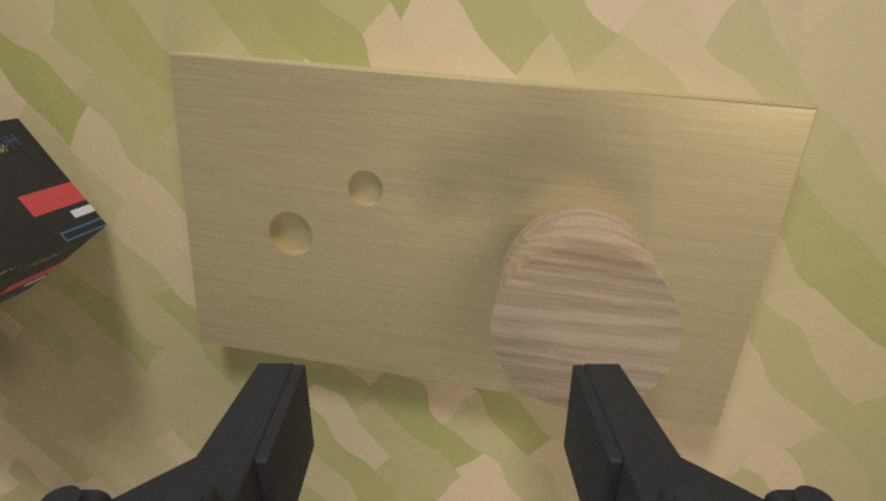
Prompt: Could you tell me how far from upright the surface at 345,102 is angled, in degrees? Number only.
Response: 90

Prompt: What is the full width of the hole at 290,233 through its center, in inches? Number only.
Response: 0.6

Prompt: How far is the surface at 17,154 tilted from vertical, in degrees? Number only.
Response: 0

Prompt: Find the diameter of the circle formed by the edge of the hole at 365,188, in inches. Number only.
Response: 0.4

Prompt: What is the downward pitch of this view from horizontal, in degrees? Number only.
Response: 67

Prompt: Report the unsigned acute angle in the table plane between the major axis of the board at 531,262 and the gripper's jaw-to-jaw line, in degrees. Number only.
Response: 4

